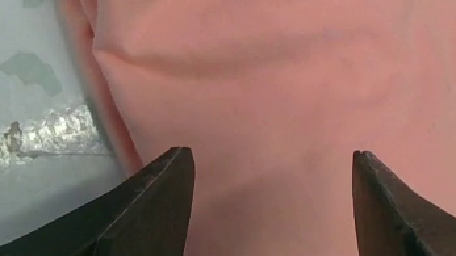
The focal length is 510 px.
the salmon fabric @ (272, 32) forward distance from tips along the tool axis - 59 mm
